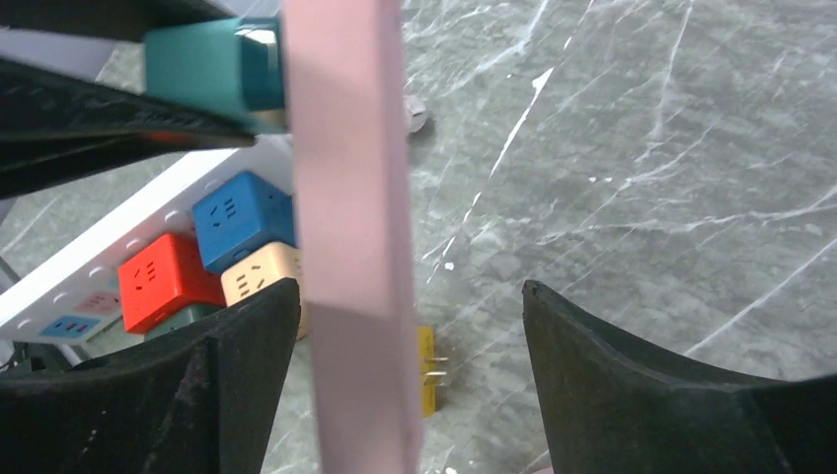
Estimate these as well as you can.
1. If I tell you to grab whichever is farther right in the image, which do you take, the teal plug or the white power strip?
the teal plug
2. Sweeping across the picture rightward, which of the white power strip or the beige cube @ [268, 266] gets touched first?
the white power strip
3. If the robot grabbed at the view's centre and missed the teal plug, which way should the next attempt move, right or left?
left
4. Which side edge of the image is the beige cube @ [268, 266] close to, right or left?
left
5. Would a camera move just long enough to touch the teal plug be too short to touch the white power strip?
yes
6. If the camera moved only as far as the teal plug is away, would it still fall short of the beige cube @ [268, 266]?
yes
